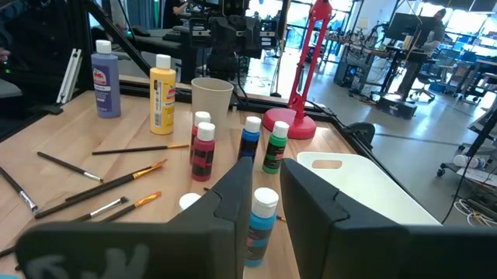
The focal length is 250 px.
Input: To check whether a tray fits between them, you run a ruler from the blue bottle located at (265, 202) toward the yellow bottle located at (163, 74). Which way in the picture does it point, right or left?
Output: left
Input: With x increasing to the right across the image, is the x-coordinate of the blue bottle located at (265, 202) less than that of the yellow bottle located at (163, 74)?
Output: no
